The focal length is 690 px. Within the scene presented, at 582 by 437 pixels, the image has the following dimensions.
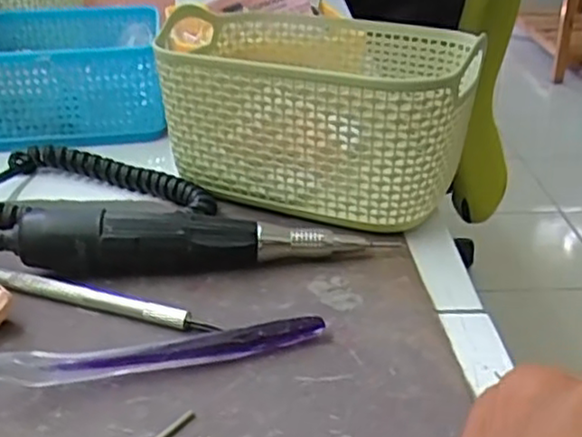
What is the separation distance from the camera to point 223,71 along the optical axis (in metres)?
0.334

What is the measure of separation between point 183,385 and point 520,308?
5.296 feet

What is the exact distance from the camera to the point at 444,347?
275 millimetres

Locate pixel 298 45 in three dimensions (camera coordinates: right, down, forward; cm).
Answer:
(0.5, -10.9, 43.7)

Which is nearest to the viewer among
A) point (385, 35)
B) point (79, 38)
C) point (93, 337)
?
point (93, 337)

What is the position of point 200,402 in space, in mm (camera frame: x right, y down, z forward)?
(-32, 65, 247)

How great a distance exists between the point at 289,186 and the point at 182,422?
0.149 metres

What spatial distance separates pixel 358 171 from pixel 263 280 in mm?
69

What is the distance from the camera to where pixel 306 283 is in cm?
31.4

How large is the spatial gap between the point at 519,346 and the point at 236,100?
1622 millimetres

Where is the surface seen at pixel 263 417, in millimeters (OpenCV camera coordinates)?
(-10, 69, 241)

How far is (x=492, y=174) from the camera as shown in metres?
1.267

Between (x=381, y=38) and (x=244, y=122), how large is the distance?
4.56 inches

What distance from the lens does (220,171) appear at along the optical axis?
1.206 feet

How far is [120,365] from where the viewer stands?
0.839 ft

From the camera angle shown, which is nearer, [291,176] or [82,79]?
[291,176]

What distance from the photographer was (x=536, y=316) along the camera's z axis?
69.16 inches

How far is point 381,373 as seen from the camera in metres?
0.261

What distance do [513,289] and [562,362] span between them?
0.863ft

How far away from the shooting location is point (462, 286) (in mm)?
316

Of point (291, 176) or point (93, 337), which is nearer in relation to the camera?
point (93, 337)

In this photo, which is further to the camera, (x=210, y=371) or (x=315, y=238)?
(x=315, y=238)

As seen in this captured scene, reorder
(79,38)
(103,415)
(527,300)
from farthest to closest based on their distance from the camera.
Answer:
(527,300)
(79,38)
(103,415)
